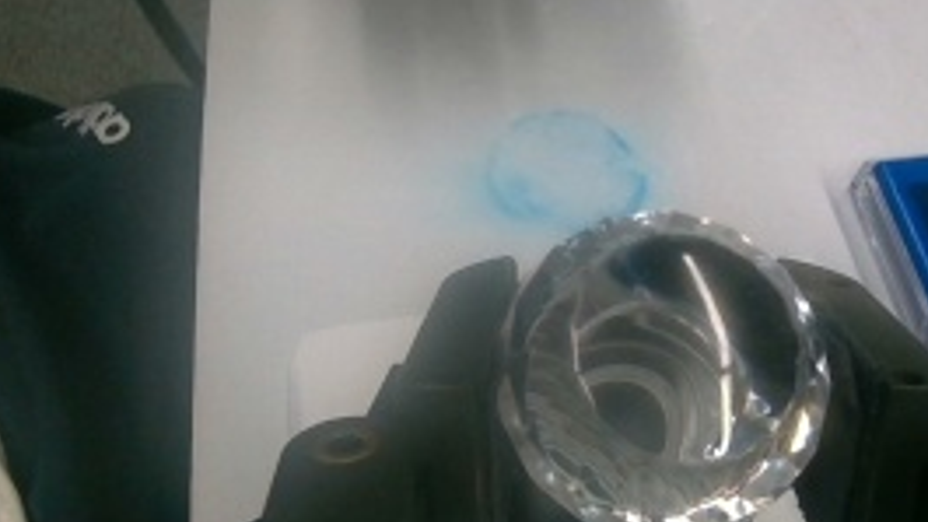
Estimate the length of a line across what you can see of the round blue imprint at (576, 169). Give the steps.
True span ≈ 4.7 cm
Edge pixels: (488, 169), (642, 169)
Span in pixels = 642 - 488 = 154 px
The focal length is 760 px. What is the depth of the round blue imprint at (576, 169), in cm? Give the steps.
Depth = focal length × true span / span in pixels = 760 × 4.7 / 154 = 23.2 cm
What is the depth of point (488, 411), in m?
0.08
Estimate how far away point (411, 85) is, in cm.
24.0
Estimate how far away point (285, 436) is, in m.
0.19
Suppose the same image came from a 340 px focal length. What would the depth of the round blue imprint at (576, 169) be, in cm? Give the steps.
Depth = focal length × true span / span in pixels = 340 × 4.7 / 154 = 10.4 cm
